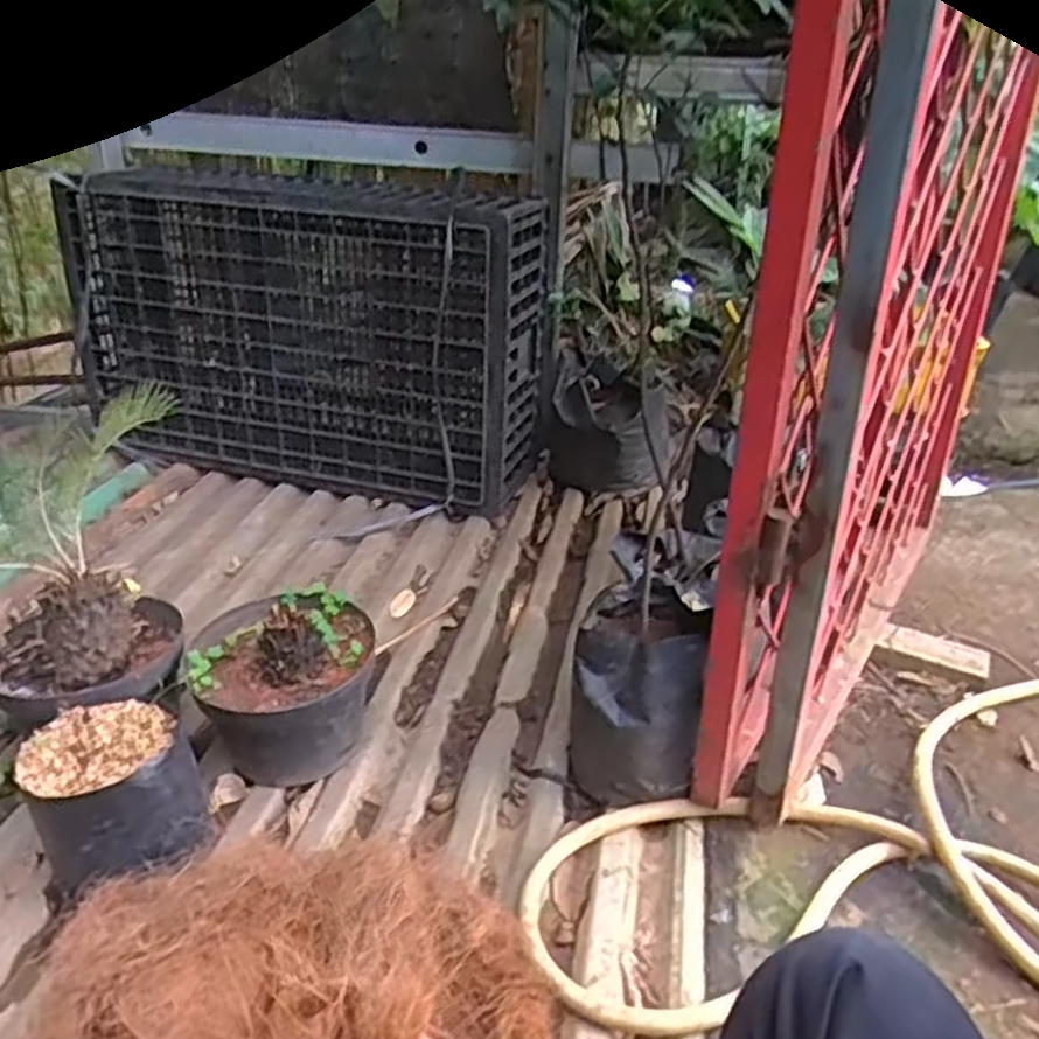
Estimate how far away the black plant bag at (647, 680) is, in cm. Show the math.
Edge pixels: (639, 581), (614, 807)
True span: about 26.4 cm
Span in the image = sqrt((639 - 614)^2 + (807 - 581)^2) = 227 px
Focal length: about 890 px
Depth = focal length * true span / span in the image = 890 * 26.4 / 227 = 103.5 cm
